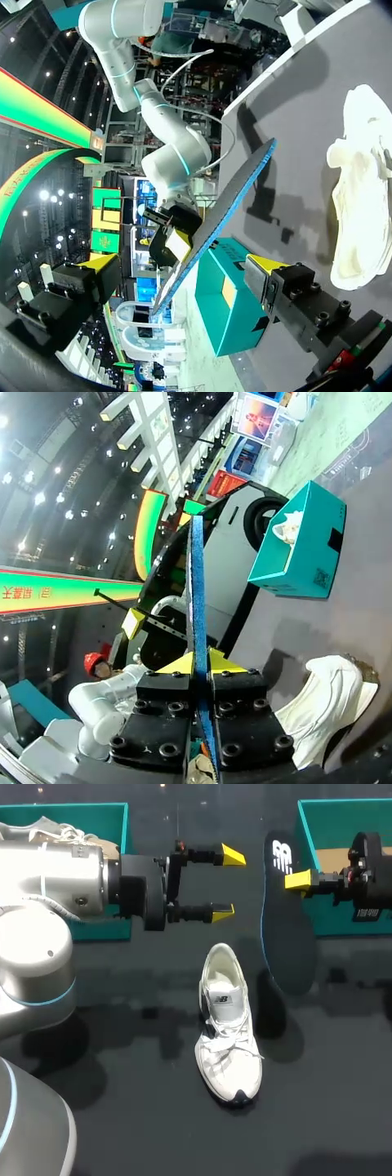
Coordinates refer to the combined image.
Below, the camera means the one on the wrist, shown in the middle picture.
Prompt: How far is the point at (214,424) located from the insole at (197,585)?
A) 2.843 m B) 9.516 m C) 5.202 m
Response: B)

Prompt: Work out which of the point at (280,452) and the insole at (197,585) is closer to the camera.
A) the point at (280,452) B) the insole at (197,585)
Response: B)

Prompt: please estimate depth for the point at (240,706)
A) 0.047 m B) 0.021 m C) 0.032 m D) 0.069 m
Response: D)

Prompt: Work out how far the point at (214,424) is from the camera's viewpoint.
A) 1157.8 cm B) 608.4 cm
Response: B)

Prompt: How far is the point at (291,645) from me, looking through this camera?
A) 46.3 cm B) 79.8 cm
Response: A)

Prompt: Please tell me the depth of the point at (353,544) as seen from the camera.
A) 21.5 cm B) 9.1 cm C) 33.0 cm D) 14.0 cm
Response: C)

